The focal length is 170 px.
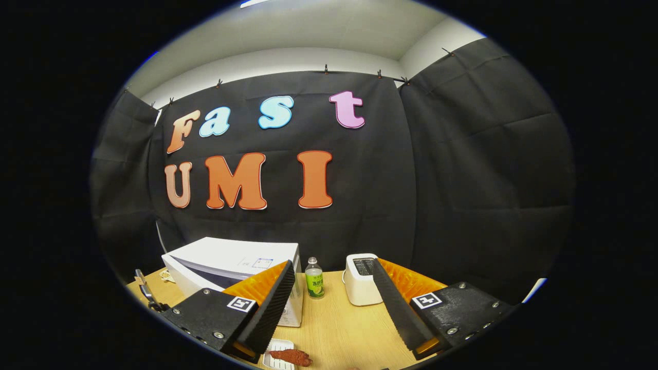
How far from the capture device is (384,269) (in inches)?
4.81

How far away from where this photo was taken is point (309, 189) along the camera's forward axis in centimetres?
74.0

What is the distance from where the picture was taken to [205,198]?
0.672m

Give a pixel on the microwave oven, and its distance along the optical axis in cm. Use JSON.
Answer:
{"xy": [231, 259], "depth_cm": 34.7}

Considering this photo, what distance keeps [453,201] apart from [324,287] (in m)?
0.686

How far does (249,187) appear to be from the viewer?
70.2cm

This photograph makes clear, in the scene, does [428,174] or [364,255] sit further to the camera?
[428,174]

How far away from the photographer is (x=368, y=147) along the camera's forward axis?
789 millimetres

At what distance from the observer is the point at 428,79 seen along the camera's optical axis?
2.112 feet

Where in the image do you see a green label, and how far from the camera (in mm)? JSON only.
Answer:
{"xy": [313, 280], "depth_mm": 445}

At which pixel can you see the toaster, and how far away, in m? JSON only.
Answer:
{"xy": [361, 280], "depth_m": 0.380}

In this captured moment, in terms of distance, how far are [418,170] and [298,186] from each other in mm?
642

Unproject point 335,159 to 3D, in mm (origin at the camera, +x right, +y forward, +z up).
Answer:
(23, 764, 157)

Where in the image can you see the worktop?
[334,329]

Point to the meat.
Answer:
[290,356]

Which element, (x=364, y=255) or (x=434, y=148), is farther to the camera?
(x=434, y=148)

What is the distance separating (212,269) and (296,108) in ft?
2.806

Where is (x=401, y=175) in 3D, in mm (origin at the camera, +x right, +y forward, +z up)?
(368, 804, 79)

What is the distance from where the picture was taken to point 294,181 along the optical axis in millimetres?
733

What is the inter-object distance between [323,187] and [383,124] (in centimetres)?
51.8

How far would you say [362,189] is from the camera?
0.774 m
